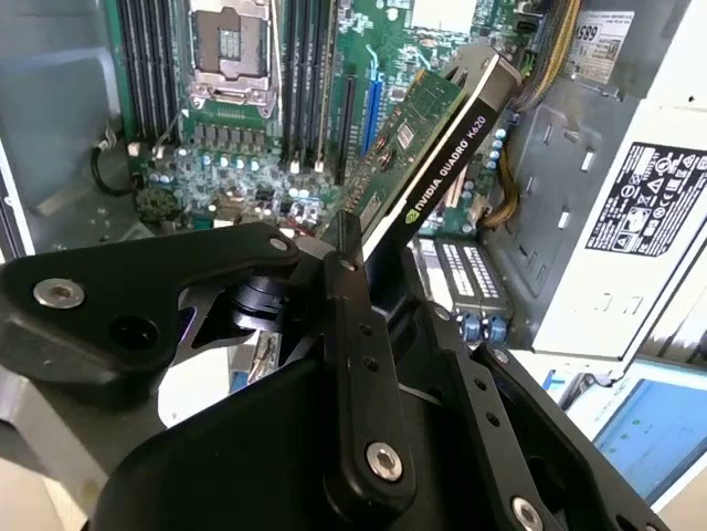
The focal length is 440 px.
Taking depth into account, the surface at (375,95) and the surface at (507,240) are 16.0 cm apart.
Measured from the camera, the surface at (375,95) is 34.9 cm away.
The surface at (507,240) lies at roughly 36.1 cm from the camera.
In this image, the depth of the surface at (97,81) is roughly 32.8 cm.
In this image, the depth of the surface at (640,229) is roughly 25.4 cm.
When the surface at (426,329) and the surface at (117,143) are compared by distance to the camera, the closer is the surface at (426,329).
